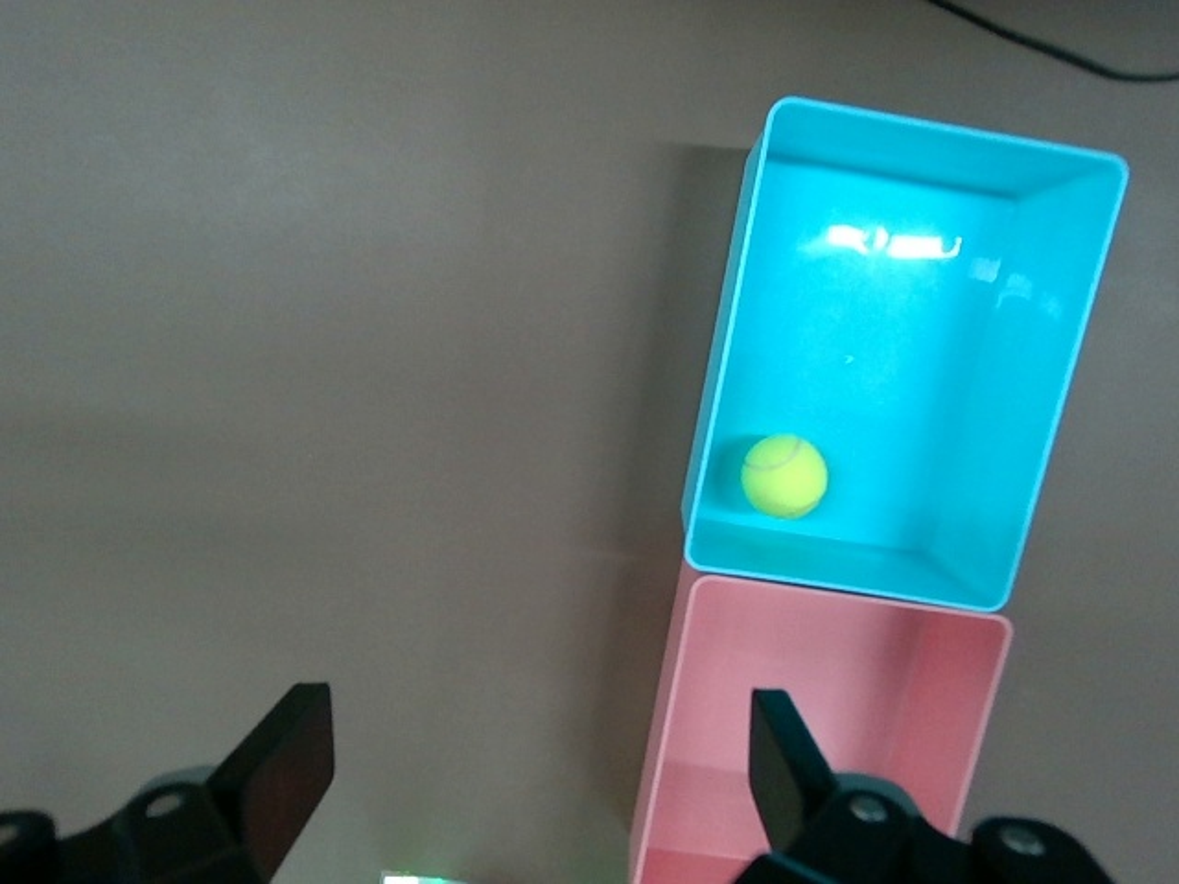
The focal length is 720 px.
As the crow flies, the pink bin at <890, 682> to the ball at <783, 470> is 24.7 cm.
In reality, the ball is 6.6 cm wide.
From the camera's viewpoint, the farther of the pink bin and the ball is the pink bin.
